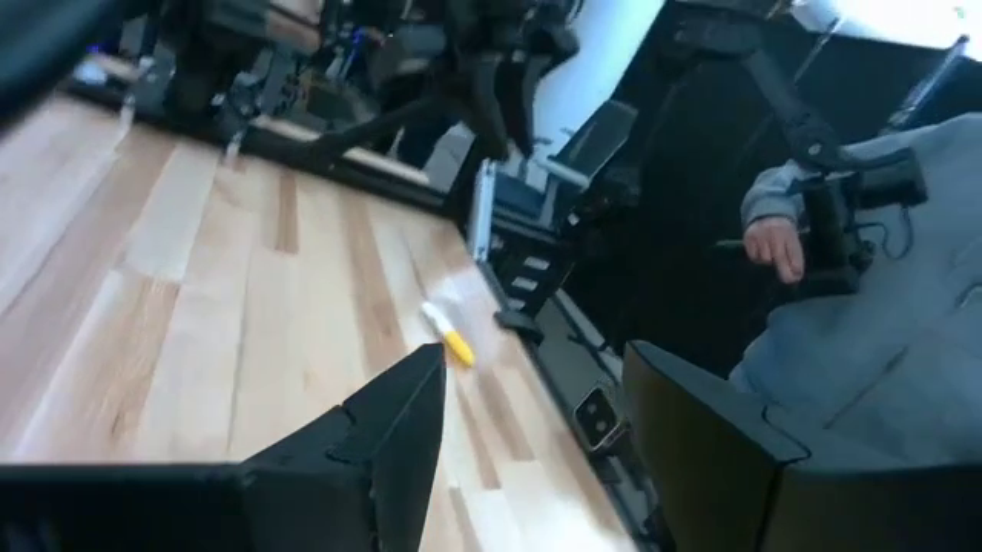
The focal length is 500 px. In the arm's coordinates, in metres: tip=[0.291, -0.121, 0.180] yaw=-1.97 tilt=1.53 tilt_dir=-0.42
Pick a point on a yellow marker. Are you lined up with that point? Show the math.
Yellow marker: at (431, 315)
Where the gripper would land, going straight down: below the image
Gap right in the image: about -0.001 m
Gap up in the image: about 0.346 m
Image right, in the arm's axes = (cos(yaw), sin(yaw)) = (cos(-1.97), sin(-1.97)) = (-0.389, -0.921)
Image up, in the arm's axes = (-sin(yaw), cos(yaw)) = (0.921, -0.389)
Move = gap right * image right + gap up * image up = -0.001 * (-0.389, -0.921) + 0.346 * (0.921, -0.389) = (0.319, -0.134) m
New position = tip + move = (0.291, -0.121) + (0.319, -0.134) = (0.610, -0.255) m
Distance to move = sqrt(0.319^2 + (-0.134)^2) = 0.346 m
Lined up (within 0.02 m)? 0.346 >= 0.02, so no
